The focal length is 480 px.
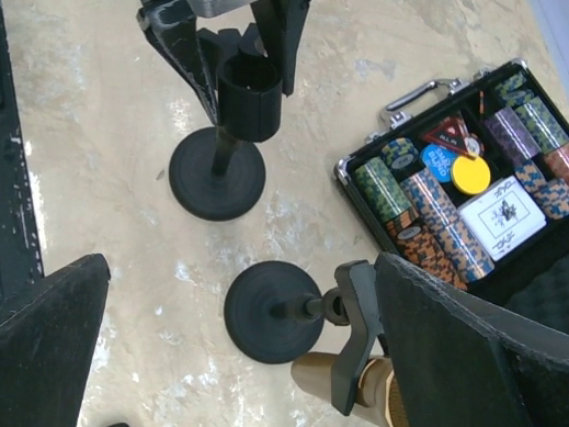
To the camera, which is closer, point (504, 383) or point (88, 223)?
point (504, 383)

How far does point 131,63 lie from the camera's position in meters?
0.55

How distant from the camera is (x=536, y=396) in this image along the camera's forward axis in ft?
0.25

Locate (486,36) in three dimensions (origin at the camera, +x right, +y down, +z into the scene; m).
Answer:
(0.277, -0.244, 0.674)

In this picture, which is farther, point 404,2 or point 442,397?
point 404,2

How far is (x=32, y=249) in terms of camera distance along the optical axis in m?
0.48

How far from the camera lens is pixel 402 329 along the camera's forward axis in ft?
0.43

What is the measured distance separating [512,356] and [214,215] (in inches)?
18.03

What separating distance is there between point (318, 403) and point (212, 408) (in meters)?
0.11

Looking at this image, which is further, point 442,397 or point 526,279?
point 526,279

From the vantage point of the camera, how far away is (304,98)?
1.941 feet

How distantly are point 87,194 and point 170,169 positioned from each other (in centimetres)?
9.5

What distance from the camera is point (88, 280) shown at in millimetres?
123

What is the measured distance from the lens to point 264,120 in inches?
12.40

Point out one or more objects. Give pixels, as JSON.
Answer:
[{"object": "gold microphone", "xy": [316, 373]}]

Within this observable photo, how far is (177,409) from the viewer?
0.48 m

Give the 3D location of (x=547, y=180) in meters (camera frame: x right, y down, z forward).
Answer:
(0.325, -0.041, 0.616)

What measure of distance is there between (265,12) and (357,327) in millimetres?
193
